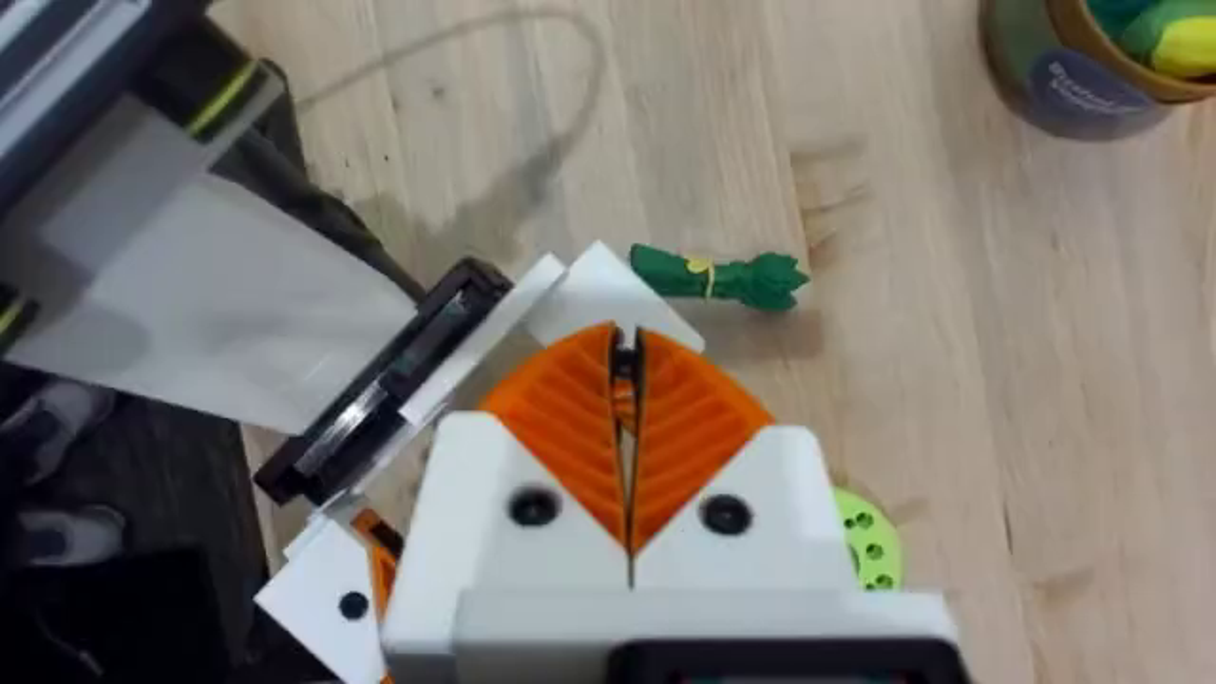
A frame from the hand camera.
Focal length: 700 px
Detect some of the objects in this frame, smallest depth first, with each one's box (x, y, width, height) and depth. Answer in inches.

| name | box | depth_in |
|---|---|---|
| green cloth bundle | [629, 243, 180, 69] | 15.8 |
| lime green plastic disc | [834, 488, 68, 103] | 16.3 |

